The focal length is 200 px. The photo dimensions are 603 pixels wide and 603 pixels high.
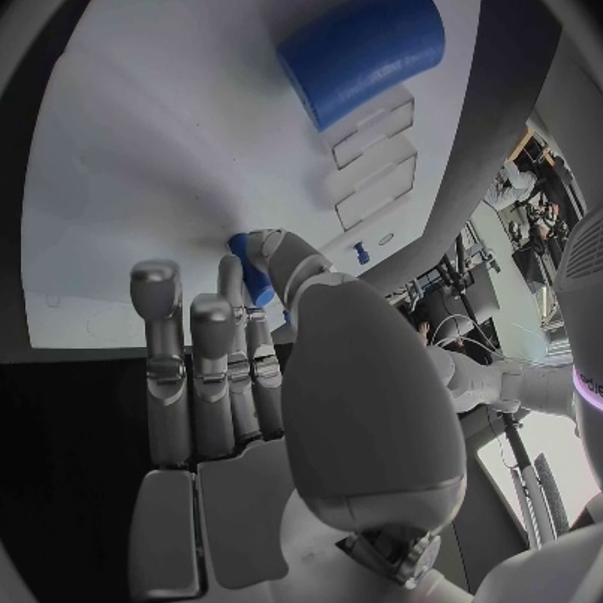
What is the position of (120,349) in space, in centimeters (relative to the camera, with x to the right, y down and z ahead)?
(-21.5, 4.1, 17.7)

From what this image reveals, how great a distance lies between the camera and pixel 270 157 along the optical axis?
0.10 meters

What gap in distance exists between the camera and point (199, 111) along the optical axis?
6.6cm

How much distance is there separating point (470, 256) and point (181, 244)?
1.72m

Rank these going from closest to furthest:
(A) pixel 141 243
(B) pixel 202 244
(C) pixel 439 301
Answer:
1. (A) pixel 141 243
2. (B) pixel 202 244
3. (C) pixel 439 301

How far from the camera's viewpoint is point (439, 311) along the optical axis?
1.39 m

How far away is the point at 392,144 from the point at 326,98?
0.10 meters

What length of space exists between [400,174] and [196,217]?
15.3 centimetres

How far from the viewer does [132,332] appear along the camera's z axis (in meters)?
0.17

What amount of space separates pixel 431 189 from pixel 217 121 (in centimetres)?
22.9

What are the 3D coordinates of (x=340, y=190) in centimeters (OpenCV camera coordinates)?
(3.0, -7.0, 14.8)

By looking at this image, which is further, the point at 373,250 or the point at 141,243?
the point at 373,250

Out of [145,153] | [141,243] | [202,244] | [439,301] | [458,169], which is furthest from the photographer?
[439,301]

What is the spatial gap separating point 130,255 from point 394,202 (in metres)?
0.23

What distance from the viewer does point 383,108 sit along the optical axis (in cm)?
9.4

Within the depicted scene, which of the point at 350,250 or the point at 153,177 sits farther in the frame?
the point at 350,250

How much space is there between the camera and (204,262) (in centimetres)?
14.9

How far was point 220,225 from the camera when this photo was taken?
0.419 ft

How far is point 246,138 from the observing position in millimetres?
88

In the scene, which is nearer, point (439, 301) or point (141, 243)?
point (141, 243)

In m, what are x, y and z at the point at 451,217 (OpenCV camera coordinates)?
(0.289, -0.135, 0.317)

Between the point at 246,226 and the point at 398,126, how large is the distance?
11.6 cm

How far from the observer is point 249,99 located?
0.237 feet
